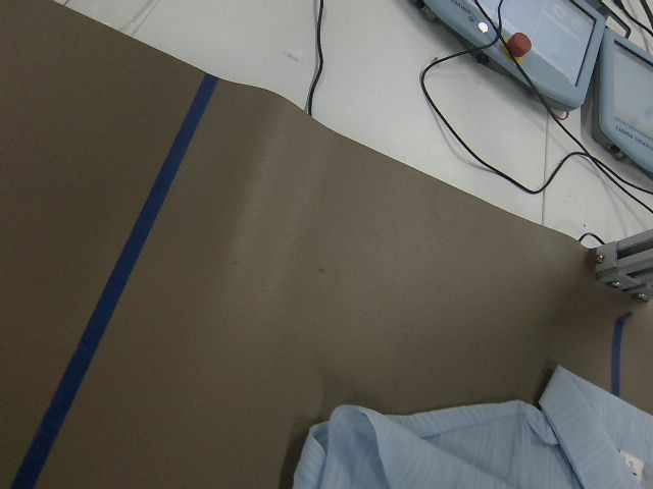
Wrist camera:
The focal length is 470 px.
Input: I want to know how far the spot at pixel (x=88, y=62) is from the camera.
Output: 0.316 m
Input: Measured from the camera, is the spot at pixel (x=2, y=38) farther than the spot at pixel (x=419, y=54)? (yes/no)
Output: No
Input: Which of the spot at pixel (x=644, y=472) and the spot at pixel (x=103, y=330) is at the greater distance from the camera?
Output: The spot at pixel (x=644, y=472)
Input: Depth to the spot at pixel (x=10, y=392), please.
Output: 0.242 m
Input: Estimate the camera's range to the spot at pixel (x=612, y=304).
Output: 0.424 m
